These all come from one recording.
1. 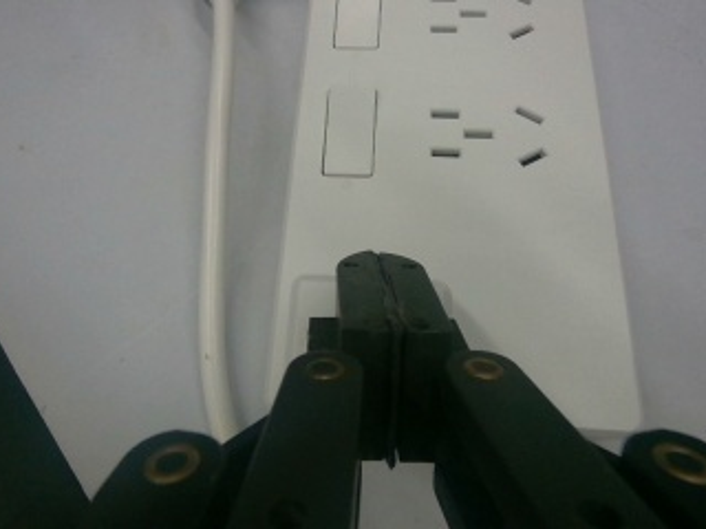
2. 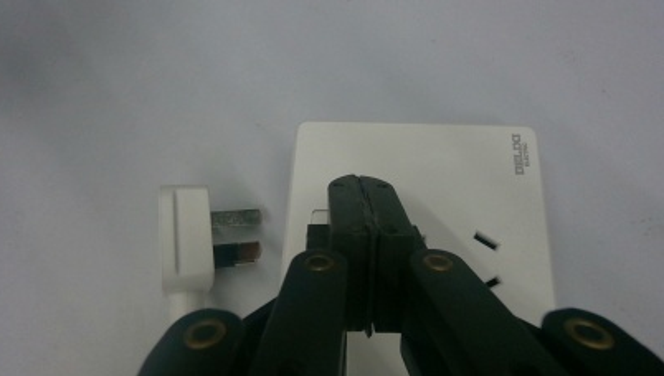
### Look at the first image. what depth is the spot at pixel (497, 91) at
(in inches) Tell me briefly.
5.4 inches or so.

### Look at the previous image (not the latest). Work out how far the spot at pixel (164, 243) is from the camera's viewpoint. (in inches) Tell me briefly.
Maybe 5.9 inches.

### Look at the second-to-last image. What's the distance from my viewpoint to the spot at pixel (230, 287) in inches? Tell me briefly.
Approximately 5.7 inches.

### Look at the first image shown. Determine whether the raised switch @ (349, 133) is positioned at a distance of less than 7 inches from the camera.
yes

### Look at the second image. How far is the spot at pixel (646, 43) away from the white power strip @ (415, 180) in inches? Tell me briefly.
It's about 5.1 inches.

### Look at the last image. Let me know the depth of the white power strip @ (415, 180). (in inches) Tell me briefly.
Somewhere near 4.8 inches.

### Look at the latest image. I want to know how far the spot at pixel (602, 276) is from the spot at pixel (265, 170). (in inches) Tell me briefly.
Around 5.3 inches, point to point.

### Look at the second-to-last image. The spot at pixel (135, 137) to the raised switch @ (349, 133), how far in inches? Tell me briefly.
My estimate is 3.2 inches.

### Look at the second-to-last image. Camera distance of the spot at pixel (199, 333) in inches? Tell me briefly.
The depth is 5.3 inches.

